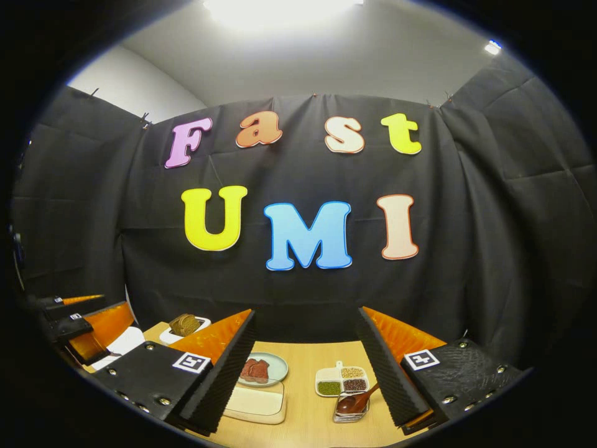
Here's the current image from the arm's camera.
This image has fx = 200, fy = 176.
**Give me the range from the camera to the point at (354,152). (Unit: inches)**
33.4

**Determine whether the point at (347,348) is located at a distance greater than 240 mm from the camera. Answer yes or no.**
Yes

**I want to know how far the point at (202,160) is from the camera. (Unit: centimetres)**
85.2

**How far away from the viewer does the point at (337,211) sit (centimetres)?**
81.1

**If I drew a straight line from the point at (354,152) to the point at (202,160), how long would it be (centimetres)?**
72.6

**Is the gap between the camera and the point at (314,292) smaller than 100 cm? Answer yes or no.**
Yes

